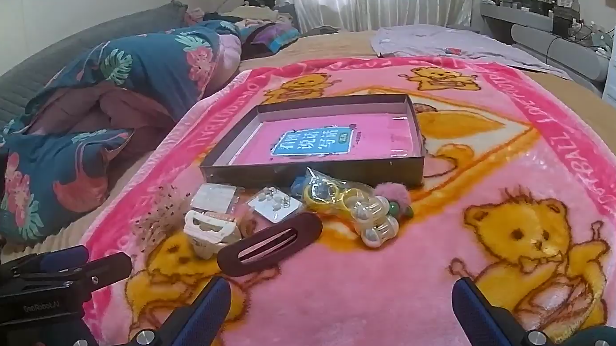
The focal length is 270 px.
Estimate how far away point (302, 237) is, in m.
0.26
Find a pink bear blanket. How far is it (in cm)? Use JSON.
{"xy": [357, 324], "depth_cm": 20.2}
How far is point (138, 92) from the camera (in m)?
0.49
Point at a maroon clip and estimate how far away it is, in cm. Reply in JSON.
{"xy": [269, 247], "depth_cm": 24.4}
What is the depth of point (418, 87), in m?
0.58
